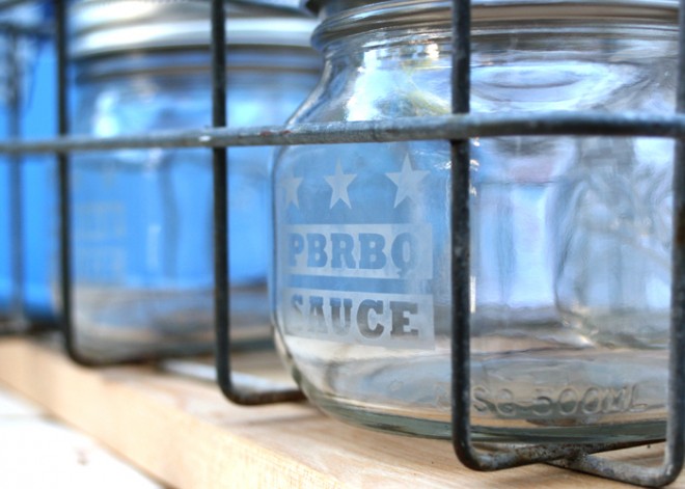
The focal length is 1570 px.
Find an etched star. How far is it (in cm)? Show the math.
Location: (406, 181)
Edge pixels: (395, 207), (408, 156)
Size in the image = √((408 - 395)² + (207 - 156)²) = 53 px
Real size ≈ 1.1 cm
Depth = focal length × real size / size in the image = 1570 × 1.1 / 53 = 32.6 cm
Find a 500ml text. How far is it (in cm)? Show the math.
Location: (558, 402)
Edge pixels: (473, 402), (644, 404)
Size in the image = √((644 - 473)² + (404 - 402)²) = 171 px
Real size ≈ 3.4 cm
Depth = focal length × real size / size in the image = 1570 × 3.4 / 171 = 31.2 cm
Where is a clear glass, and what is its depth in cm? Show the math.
Location: (520, 223)
Edge pixels: (476, 435), (492, 24)
Size in the image = √((492 - 476)² + (435 - 24)²) = 411 px
Real size ≈ 8.5 cm
Depth = focal length × real size / size in the image = 1570 × 8.5 / 411 = 32.5 cm
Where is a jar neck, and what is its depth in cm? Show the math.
Location: (197, 62)
Edge pixels: (77, 66), (318, 58)
Size in the image = √((318 - 77)² + (66 - 58)²) = 241 px
Real size ≈ 7.4 cm
Depth = focal length × real size / size in the image = 1570 × 7.4 / 241 = 48.2 cm
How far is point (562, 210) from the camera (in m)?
0.32
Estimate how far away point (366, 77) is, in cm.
34.7
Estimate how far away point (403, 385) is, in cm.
33.0
